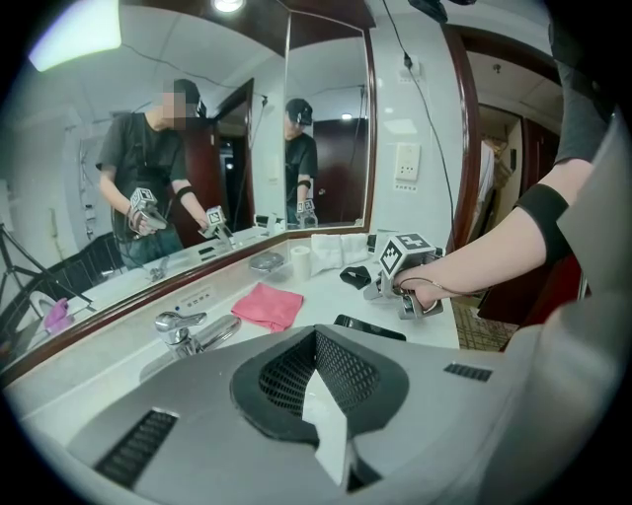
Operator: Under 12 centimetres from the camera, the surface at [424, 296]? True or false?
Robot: false
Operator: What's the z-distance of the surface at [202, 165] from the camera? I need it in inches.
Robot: 47.1 inches or so.
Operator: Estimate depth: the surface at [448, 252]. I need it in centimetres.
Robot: About 48.9 centimetres.
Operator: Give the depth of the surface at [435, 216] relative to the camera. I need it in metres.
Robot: That's 0.495 metres.
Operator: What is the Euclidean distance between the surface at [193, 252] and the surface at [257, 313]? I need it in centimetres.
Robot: Estimated: 64.3 centimetres.
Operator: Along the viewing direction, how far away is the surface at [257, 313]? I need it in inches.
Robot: The camera is 13.0 inches from the surface at [257, 313].
